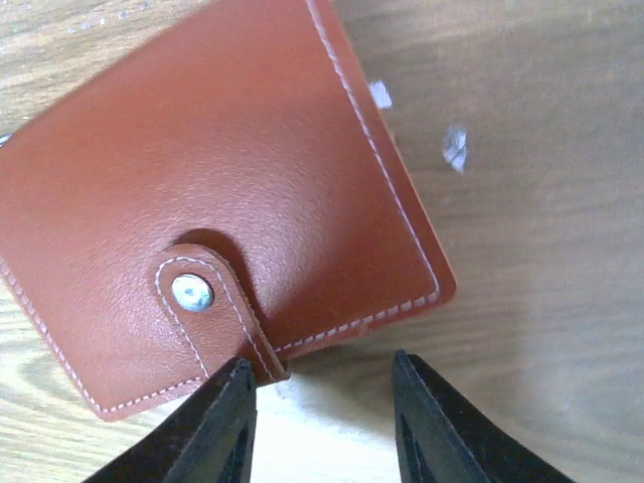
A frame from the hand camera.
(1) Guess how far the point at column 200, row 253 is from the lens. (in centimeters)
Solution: approx. 8.6 cm
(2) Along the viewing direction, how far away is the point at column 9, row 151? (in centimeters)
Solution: approx. 9.2 cm
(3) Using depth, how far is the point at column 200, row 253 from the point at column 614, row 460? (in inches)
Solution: approx. 4.1 in
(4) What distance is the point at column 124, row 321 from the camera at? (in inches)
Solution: approx. 3.9 in
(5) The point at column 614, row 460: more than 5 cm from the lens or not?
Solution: yes
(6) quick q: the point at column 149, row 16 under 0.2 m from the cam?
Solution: yes
